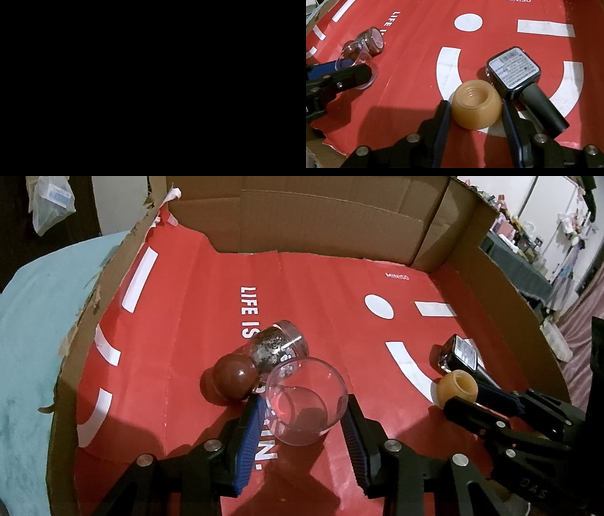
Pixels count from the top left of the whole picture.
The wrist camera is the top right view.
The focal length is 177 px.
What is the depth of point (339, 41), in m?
0.193
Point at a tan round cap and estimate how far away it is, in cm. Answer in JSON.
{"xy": [476, 107], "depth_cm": 10.6}
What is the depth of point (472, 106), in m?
0.115
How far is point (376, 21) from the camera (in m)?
0.230
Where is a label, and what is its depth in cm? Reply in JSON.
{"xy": [519, 76], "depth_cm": 12.2}
